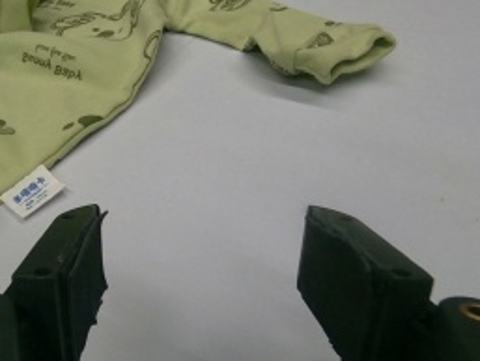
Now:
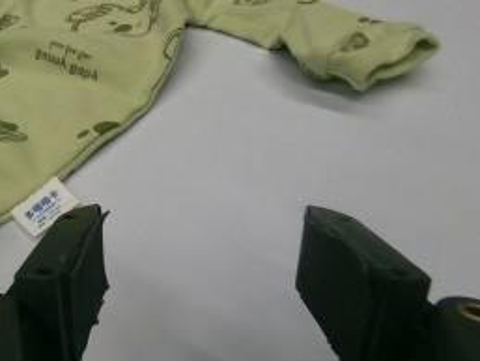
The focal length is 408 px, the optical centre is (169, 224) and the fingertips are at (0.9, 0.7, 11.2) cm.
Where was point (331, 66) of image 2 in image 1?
[298, 62]
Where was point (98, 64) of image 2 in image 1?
[81, 65]
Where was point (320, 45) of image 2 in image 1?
[288, 43]
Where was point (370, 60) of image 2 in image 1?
[333, 55]
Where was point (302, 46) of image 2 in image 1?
[272, 45]
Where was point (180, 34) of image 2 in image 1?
[159, 37]
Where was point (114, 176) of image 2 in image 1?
[100, 166]
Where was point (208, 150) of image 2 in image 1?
[186, 141]
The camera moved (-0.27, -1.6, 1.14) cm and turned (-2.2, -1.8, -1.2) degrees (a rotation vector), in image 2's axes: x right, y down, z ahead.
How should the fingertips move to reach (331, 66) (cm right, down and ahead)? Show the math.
Same point in image 1: (298, 62)
Lens distortion: small
With the camera's turn undone = (298, 62) rotated by (2.2, 1.8, 1.2) degrees = (318, 45)
Shift in y = 45 - 66 = -21 px
Pixels from centre = 45 - 224 = -179 px
Depth = (focal length × move down - pixels from centre × move ahead) / shift = (408 × (-1.6) - (-179) × 1.14) / (-21) = (-652.8 - (-204.06)) / (-21) = -448.74 / (-21) = 21.4 cm
Right of the camera = (x - centre x) × depth / focal length = (331 - 169) × 21.4 / 408 = 8.5 cm
Down from the camera = (y - centre y) × depth / focal length = (66 - 224) × 21.4 / 408 = -8.3 cm
Offset = (right, down, depth) - fingertips = (8.5, -8.3, 21.4) - (0.9, 0.7, 11.2) = (7.6, -9.0, 10.2) cm
Would closing now pinch that exact spot? no
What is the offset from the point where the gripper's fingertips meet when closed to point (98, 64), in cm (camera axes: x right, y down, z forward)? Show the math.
Same point in image 1: (81, 65)
Lens distortion: small
With the camera's turn undone = (81, 65) rotated by (2.2, 1.8, 1.2) degrees = (97, 46)
Shift in y = 46 - 64 = -18 px
Pixels from centre = 46 - 224 = -178 px
Depth = (focal length × move down - pixels from centre × move ahead) / shift = (408 × (-1.6) - (-178) × 1.14) / (-18) = (-652.8 - (-202.92)) / (-18) = -449.88 / (-18) = 25.0 cm
Right of the camera = (x - centre x) × depth / focal length = (98 - 169) × 25.0 / 408 = -4.4 cm
Down from the camera = (y - centre y) × depth / focal length = (64 - 224) × 25.0 / 408 = -9.8 cm
Offset = (right, down, depth) - fingertips = (-4.4, -9.8, 25.0) - (0.9, 0.7, 11.2) = (-5.3, -10.5, 13.8) cm
Would closing now pinch that exact spot? no
